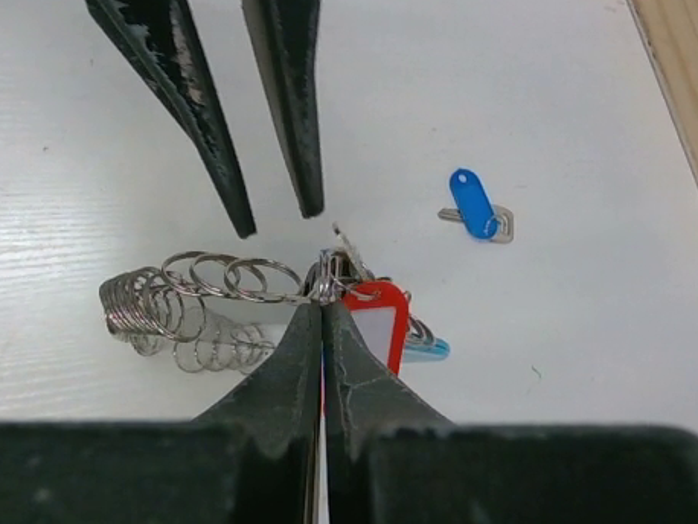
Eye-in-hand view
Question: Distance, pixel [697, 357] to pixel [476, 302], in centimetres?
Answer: I'd say 17.1 centimetres.

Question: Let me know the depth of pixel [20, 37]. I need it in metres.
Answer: I'd say 0.321 metres.

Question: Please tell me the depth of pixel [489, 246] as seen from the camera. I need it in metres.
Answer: 0.382 metres or so.

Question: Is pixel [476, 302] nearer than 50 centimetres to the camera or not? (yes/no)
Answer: yes

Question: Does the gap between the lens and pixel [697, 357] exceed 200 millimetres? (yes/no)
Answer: yes

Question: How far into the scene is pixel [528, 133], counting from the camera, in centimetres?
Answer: Around 41.2 centimetres.

